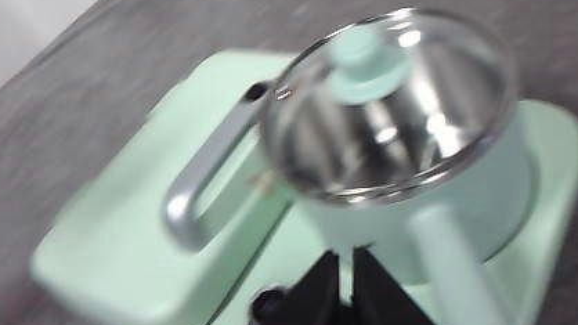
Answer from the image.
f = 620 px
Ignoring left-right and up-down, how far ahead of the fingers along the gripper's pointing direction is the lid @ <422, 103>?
roughly 0.259 meters

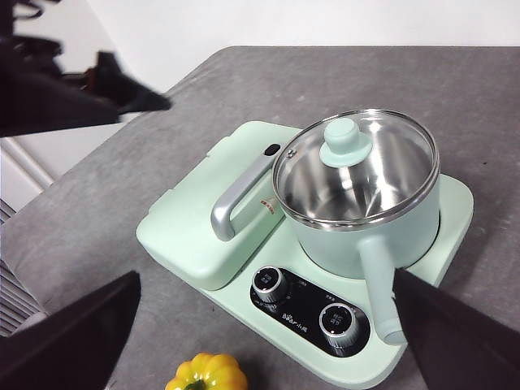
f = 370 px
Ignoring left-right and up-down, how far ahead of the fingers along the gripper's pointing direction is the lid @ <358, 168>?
roughly 0.242 meters

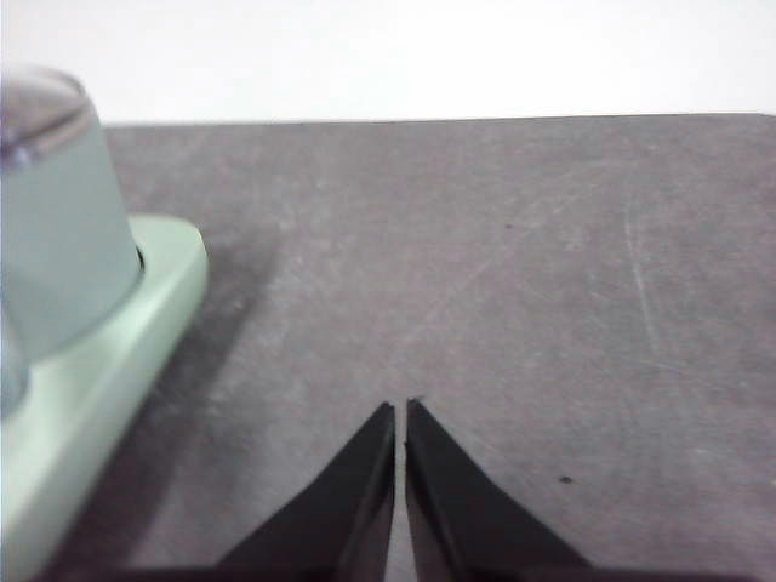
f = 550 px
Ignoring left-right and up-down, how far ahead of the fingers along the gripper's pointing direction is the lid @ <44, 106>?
roughly 0.137 meters

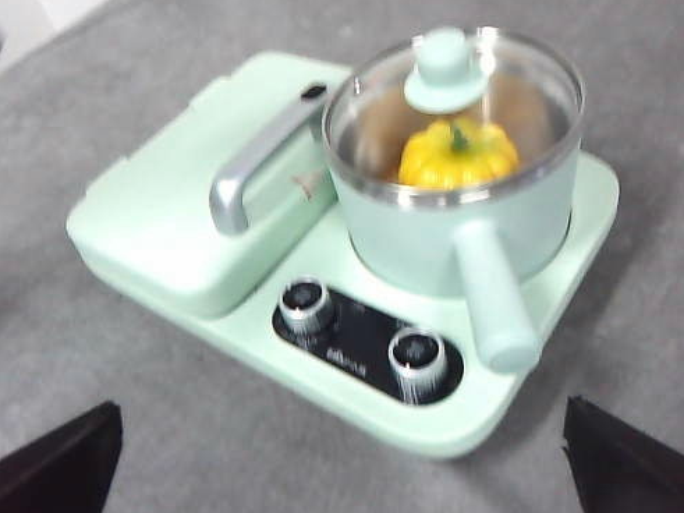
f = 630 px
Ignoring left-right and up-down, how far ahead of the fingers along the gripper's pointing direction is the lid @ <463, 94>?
roughly 0.264 meters

